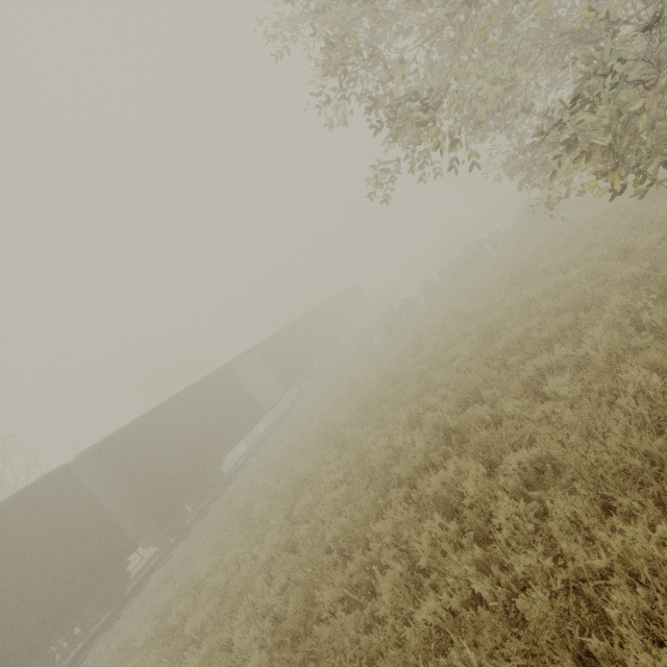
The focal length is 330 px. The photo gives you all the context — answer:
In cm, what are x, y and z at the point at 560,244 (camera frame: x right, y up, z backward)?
(804, 316, -1183)

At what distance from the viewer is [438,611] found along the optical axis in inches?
142

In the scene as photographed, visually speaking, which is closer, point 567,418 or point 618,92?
point 618,92

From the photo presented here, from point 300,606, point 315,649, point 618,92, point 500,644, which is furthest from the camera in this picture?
point 300,606

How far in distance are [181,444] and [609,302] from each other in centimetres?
1508

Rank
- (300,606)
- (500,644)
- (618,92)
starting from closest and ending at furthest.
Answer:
(500,644) → (618,92) → (300,606)

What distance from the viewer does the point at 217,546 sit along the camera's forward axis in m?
10.2

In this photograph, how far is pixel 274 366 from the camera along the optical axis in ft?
72.4

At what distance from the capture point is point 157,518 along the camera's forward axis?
12000 mm

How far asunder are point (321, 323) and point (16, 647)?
25.3 m

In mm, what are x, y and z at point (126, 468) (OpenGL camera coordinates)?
(-7575, -4942, -12211)

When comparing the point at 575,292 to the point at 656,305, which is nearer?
the point at 656,305

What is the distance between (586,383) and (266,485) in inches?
411

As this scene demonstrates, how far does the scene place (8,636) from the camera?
26.9 feet

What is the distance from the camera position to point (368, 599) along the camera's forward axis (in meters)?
4.91

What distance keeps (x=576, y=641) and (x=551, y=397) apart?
11.8 feet

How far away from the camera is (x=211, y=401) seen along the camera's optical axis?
1664 centimetres

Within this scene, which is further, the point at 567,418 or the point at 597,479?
the point at 567,418

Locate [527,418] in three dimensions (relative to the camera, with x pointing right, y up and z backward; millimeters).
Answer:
(3221, -1408, -5527)

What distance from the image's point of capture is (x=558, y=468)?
450 centimetres

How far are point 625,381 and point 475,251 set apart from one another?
56.4 ft

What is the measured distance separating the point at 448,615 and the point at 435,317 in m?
14.1

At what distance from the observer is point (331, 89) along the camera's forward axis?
6699 millimetres
